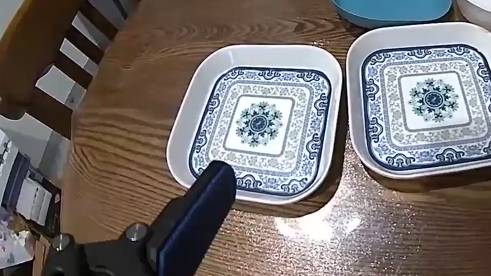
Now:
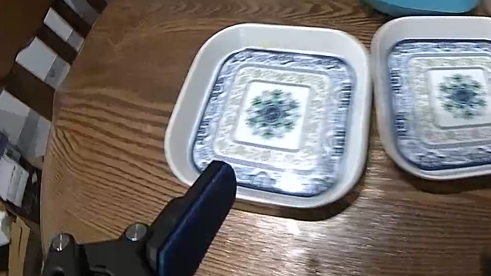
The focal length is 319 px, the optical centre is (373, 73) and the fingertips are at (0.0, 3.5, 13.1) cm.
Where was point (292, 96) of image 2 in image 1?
[276, 107]
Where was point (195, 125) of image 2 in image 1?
[193, 136]
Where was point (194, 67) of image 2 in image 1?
[191, 86]
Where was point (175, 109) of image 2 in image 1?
[175, 123]
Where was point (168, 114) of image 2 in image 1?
[170, 128]
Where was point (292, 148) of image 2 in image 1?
[276, 153]
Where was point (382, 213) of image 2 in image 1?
[356, 211]
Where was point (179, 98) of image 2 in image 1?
[179, 114]
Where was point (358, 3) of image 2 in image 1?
[338, 19]
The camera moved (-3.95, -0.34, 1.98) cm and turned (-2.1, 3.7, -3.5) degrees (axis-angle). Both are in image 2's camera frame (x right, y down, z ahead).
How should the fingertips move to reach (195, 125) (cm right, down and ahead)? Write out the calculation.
In image 1: (193, 136)
Lens distortion: too large to triangulate
Depth by eye ≈ 22.3 cm
Right of the camera ≈ -14.1 cm
Down from the camera ≈ 4.1 cm
Offset = (right, down, depth) − fingertips = (-14.1, 4.1, 22.3) − (0.0, 3.5, 13.1) = (-14.1, 0.6, 9.2) cm
Between the fingers? no
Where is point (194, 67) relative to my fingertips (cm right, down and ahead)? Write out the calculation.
In image 1: (191, 86)
Lens distortion: too large to triangulate
Depth by eye ≈ 24.0 cm
Right of the camera ≈ -15.2 cm
Down from the camera ≈ -0.5 cm
Offset = (right, down, depth) − fingertips = (-15.2, -0.5, 24.0) − (0.0, 3.5, 13.1) = (-15.2, -4.0, 10.9) cm
Between the fingers? no
